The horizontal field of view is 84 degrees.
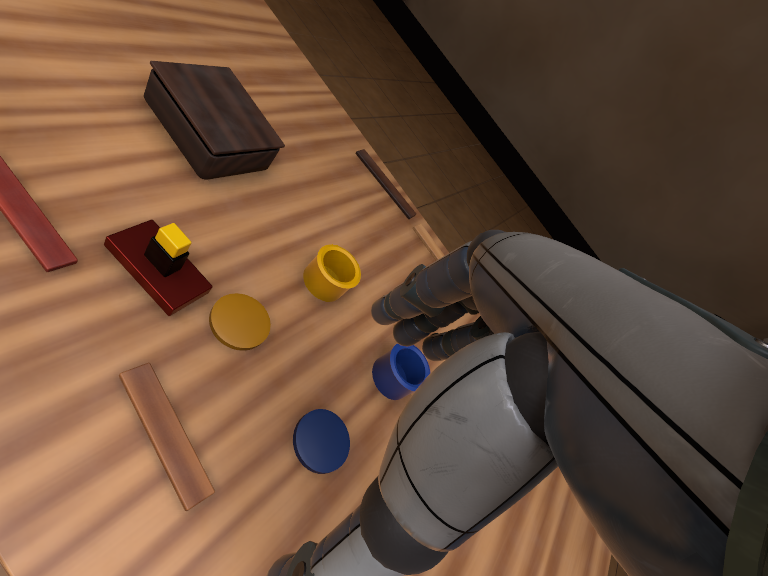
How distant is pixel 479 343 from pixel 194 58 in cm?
84.0

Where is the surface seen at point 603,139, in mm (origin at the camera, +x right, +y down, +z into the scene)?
(1839, -1244, 3584)

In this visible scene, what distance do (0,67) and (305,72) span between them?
0.552m

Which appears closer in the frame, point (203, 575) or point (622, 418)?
point (622, 418)

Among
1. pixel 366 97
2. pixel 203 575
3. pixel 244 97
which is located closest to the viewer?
pixel 203 575

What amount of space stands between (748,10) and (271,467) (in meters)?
4.074

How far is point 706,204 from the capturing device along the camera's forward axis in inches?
131.70

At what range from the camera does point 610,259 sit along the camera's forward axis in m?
3.865

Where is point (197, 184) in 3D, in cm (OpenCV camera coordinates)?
(-26.5, -14.7, 60.8)

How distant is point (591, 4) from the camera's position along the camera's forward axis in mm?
3326

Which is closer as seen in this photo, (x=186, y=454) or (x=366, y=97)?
(x=186, y=454)

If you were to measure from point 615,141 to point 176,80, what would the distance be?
3.795 m

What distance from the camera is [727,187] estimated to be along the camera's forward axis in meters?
3.240

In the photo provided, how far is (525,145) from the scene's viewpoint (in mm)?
3943

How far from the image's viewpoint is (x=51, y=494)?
14.09 inches

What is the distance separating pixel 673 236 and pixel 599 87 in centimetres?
136.6

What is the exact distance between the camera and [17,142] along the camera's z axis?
0.483 metres

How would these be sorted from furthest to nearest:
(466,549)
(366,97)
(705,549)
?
(366,97) > (466,549) > (705,549)

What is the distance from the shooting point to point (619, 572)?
191.9 cm

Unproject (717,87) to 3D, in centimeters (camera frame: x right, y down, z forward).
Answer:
(240.5, -144.6, 308.4)

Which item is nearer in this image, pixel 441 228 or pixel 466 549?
pixel 466 549

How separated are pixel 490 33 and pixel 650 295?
14.563 feet

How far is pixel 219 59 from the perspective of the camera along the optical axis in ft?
2.549
